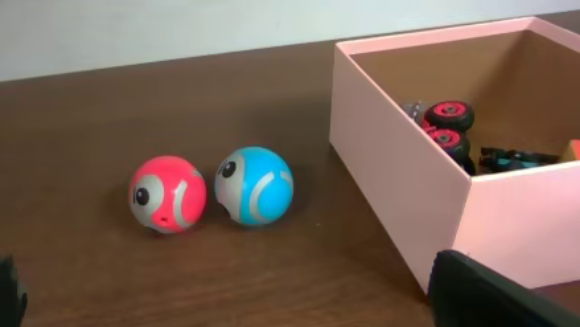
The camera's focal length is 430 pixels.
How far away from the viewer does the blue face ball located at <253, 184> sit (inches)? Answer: 11.8 in from the camera.
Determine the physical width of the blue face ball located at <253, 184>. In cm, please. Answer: About 5.5 cm.
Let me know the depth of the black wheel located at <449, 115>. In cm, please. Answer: Looks like 32.6 cm.
